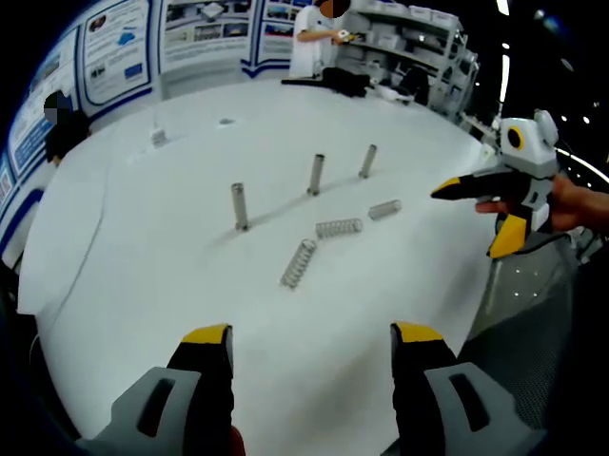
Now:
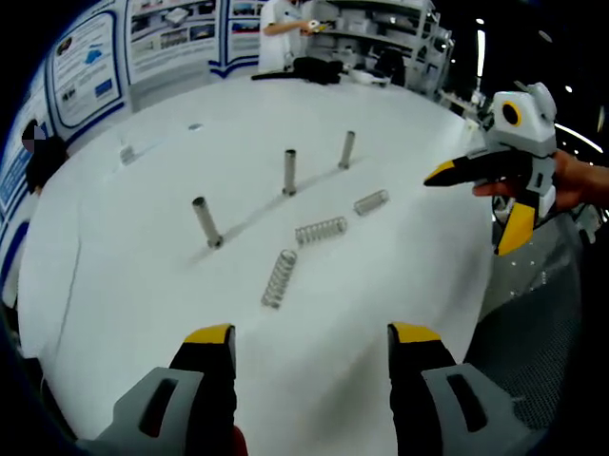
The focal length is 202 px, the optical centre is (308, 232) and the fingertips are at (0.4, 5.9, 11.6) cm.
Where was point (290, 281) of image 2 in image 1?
[308, 267]
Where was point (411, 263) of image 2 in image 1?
[416, 267]
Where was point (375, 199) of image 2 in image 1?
[389, 207]
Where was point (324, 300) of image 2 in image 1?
[336, 288]
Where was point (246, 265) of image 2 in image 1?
[270, 249]
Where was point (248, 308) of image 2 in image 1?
[268, 286]
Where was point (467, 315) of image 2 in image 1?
[463, 319]
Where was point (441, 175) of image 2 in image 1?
[447, 189]
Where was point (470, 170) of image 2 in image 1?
[476, 189]
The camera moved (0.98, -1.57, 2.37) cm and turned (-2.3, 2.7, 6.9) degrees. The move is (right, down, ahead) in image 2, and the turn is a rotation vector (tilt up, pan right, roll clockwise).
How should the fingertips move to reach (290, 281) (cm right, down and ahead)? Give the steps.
In image 1: (308, 267)
Lens distortion: small
Corrected for the turn = (308, 267) rotated by (2.3, -2.7, -6.9) degrees = (302, 259)
Shift in y = 259 - 281 = -22 px
Pixels from centre = 259 - 232 = 27 px
Depth = (focal length * move down - pixels from centre * move ahead) / shift = (202 * (-1.57) - 27 * 2.37) / (-22) = (-317.14 - 63.99) / (-22) = -381.13 / (-22) = 17.3 cm
Right of the camera = (x - centre x) * depth / focal length = (290 - 308) * 17.3 / 202 = -1.5 cm
Down from the camera = (y - centre y) * depth / focal length = (281 - 232) * 17.3 / 202 = 4.2 cm
Offset = (right, down, depth) - fingertips = (-1.5, 4.2, 17.3) - (0.4, 5.9, 11.6) = (-1.9, -1.7, 5.7) cm
Is that point where the fingertips would close? no
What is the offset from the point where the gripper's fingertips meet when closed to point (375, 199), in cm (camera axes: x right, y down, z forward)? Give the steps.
In image 1: (389, 207)
Lens distortion: small
Corrected for the turn = (389, 207) rotated by (2.3, -2.7, -6.9) degrees = (375, 190)
Shift in y = 190 - 199 = -9 px, too small to triangulate
Depth by eye: about 23.6 cm
Right of the camera: about 8.3 cm
Down from the camera: about -4.1 cm
Offset = (right, down, depth) - fingertips = (8.3, -4.1, 23.6) - (0.4, 5.9, 11.6) = (7.9, -10.0, 12.0) cm
Is that point where the fingertips would close? no
